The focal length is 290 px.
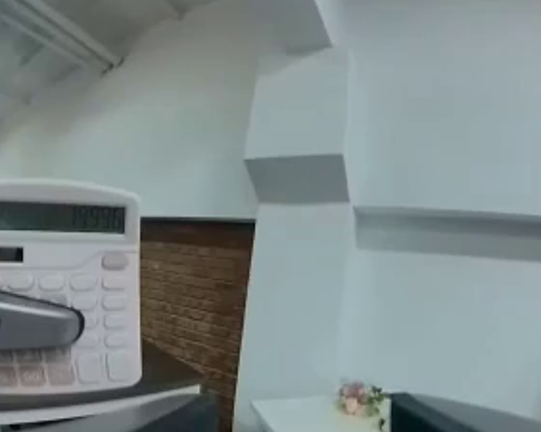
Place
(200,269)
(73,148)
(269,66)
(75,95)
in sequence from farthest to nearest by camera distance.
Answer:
(75,95), (73,148), (200,269), (269,66)

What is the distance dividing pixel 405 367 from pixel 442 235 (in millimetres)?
580

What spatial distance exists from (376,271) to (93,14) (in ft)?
10.337

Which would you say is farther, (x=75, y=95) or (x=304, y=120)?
(x=75, y=95)

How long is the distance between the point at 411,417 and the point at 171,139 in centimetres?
187.4

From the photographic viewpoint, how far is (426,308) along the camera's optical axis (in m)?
1.046

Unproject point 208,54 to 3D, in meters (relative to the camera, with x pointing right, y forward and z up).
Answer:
(-0.423, 1.833, 1.085)

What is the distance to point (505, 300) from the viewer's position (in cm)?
91.4

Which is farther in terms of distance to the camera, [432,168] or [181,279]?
[181,279]

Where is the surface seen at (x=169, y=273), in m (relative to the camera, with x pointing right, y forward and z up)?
(-0.608, 1.671, -0.337)

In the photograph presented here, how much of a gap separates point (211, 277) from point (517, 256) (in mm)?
1462

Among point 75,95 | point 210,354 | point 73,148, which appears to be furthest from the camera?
point 75,95

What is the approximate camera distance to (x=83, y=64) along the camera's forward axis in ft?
7.866

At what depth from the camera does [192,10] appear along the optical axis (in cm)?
212.4

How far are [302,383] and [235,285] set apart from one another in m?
0.625

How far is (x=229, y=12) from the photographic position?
1.896m

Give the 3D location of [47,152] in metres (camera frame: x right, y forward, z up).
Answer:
(-2.339, 2.651, 0.710)

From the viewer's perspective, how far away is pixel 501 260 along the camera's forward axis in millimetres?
959

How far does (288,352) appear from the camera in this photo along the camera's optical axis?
1052 mm

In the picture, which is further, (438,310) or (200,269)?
(200,269)

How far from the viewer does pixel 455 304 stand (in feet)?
3.277

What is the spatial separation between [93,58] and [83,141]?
82.3 cm

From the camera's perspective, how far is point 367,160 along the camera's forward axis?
114.4cm
